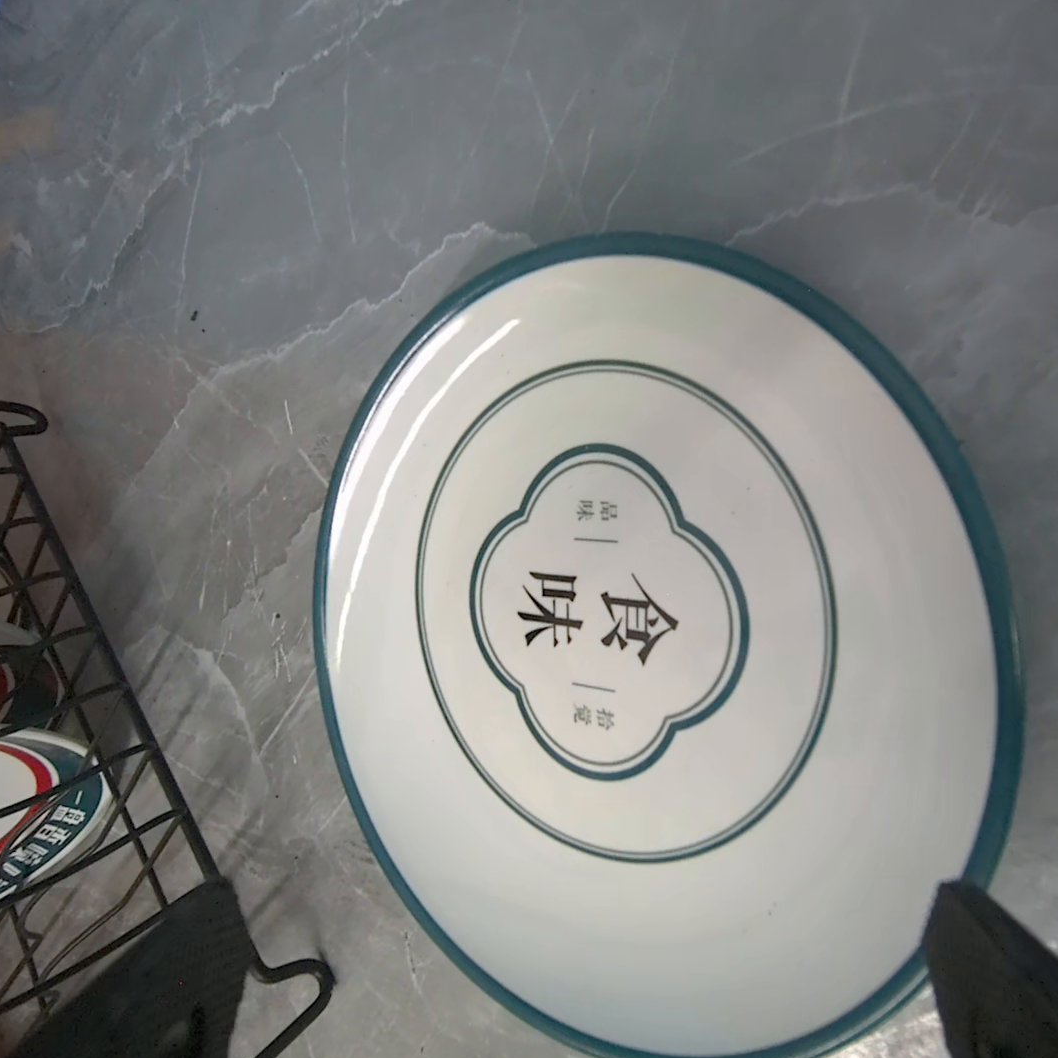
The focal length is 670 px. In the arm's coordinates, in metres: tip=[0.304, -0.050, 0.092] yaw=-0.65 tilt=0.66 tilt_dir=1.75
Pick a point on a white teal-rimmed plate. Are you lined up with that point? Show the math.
White teal-rimmed plate: at (667, 640)
Spot straight below the gripper: (743, 751)
Error right in the image ≈ -0.019 m
Error up in the image ≈ 0.022 m
Image right, in the arm's axes = (cos(yaw), sin(yaw)) = (cos(-0.65), sin(-0.65)) = (0.796, -0.605)
Image up, in the arm's axes = (-sin(yaw), cos(yaw)) = (0.605, 0.796)
Move = error right × image right + error up × image up = -0.019 × (0.796, -0.605) + 0.022 × (0.605, 0.796) = (-0.002, 0.029) m
Goal = tip + move = (0.304, -0.050) + (-0.002, 0.029) = (0.302, -0.021) m
Length of the move = √((-0.002)² + 0.029²) = 0.029 m
Lined up (within 0.02 m)? 0.029 ≥ 0.02, so no
